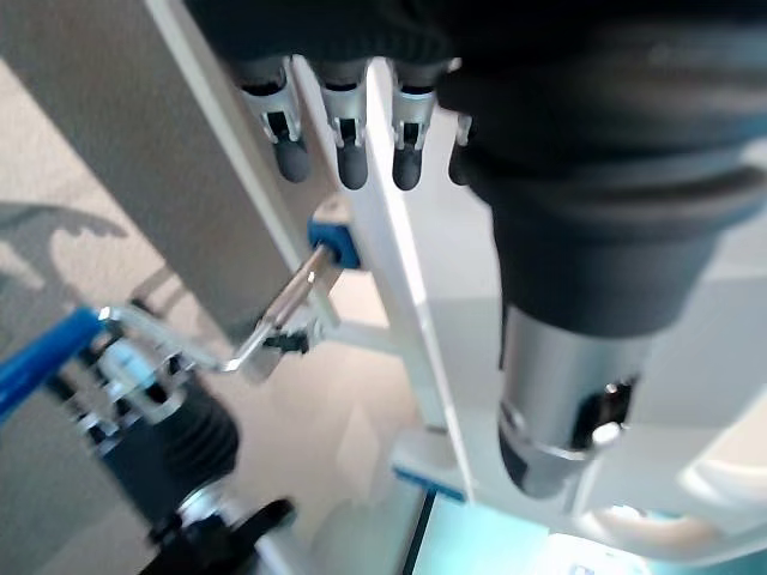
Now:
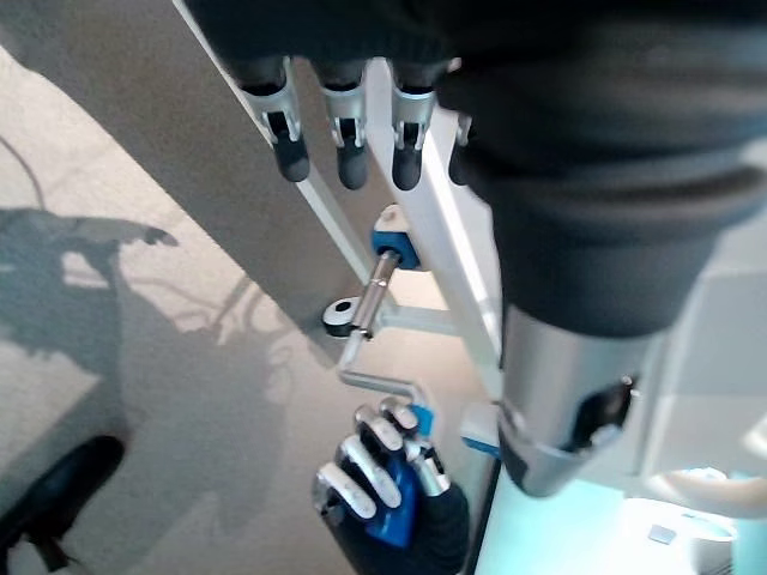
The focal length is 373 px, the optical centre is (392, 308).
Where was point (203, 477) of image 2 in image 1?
[80, 500]
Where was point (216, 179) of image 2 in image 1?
[144, 154]
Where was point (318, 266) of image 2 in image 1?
[255, 269]
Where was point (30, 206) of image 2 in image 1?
out of view
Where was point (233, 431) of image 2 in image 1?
hidden
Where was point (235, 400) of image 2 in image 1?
hidden
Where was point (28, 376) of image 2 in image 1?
out of view
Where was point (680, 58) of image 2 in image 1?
on the gripper
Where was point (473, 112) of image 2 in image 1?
on the gripper
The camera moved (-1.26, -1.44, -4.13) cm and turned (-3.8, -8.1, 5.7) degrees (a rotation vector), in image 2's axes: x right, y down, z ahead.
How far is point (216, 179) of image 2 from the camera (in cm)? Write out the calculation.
Same point in image 1: (144, 154)
Lens distortion: small
Without the rotation = (144, 154) rotated by (3.8, 8.1, -5.7) degrees = (195, 160)
Disparity in x = 195 - 216 = -21 px
Pixels from centre = 195 - 392 = -197 px
Depth = (focal length × move right - pixels from centre × move ahead) / disparity = (373 × (-1.26) - (-197) × (-4.13)) / (-21) = (-469.98 - 813.61) / (-21) = -1283.59 / (-21) = 61.1 cm
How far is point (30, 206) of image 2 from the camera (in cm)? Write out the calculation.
Same point in image 1: out of view, so can't triangulate
Depth by eye ≈ 45.9 cm
